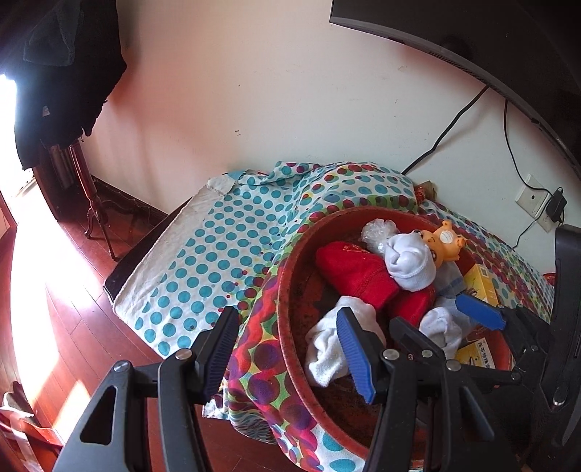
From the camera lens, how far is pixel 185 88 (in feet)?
1.612

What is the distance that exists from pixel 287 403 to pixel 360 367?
0.381ft

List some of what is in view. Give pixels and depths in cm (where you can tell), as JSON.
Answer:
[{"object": "folded white sock", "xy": [327, 345], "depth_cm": 14.8}, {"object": "dotted tablecloth", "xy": [218, 254], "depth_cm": 43.6}, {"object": "socket", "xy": [532, 198]}]

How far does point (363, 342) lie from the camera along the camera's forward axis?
0.084m

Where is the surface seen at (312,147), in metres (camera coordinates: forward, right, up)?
(0.487, 0.061, 0.247)

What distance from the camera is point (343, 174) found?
0.389 meters

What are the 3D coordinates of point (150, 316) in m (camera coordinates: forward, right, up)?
(0.325, -0.237, -0.115)

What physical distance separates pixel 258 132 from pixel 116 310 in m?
0.524

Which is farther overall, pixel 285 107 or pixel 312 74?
pixel 285 107

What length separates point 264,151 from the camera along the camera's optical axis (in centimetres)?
55.0

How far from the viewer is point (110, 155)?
910 mm

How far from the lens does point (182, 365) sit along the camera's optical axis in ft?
0.219

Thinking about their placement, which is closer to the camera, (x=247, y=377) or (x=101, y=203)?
(x=247, y=377)

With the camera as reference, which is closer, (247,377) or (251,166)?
(247,377)

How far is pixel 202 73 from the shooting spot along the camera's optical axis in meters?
0.441

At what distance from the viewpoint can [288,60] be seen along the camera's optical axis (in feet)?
1.171

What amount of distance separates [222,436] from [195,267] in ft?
1.928

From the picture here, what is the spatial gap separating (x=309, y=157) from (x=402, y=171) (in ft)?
0.736
